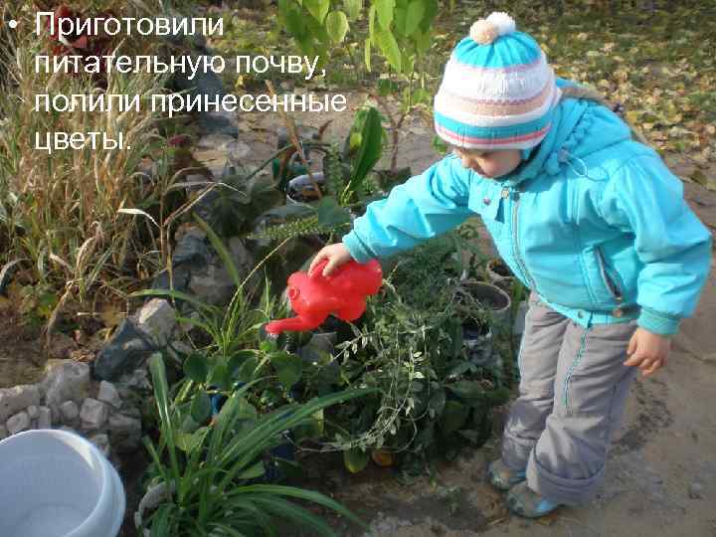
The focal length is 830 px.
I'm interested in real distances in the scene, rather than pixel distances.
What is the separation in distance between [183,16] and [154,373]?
3322 millimetres

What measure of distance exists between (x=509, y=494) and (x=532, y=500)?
65mm

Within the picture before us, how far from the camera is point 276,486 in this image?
201 cm

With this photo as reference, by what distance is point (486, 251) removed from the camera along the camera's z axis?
11.2 ft

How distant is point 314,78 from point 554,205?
3901mm

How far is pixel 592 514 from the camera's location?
2.33 metres

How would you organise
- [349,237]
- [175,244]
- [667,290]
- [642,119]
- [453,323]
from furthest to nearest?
[642,119], [175,244], [453,323], [349,237], [667,290]

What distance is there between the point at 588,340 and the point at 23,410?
4.63 ft

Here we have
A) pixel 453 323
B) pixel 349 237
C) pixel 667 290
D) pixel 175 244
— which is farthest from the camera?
pixel 175 244

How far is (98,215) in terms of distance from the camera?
2.66 meters

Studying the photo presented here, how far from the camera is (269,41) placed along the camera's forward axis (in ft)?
19.4

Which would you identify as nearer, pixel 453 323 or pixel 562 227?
pixel 562 227

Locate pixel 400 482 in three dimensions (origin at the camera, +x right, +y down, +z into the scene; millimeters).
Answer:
(121, 616, 2387)

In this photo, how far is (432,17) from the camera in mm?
2574

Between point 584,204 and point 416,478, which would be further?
point 416,478

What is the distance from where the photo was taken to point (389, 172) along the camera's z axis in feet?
9.93

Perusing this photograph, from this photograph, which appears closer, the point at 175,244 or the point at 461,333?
the point at 461,333

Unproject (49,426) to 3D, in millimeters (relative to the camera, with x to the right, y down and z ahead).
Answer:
(-790, 403, 2125)

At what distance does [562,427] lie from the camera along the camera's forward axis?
2127 mm

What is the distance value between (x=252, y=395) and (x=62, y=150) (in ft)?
3.71

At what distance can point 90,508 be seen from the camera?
6.17ft

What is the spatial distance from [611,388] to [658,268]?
45 centimetres

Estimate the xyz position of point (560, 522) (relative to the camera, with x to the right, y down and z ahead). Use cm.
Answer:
(56, 71, 231)
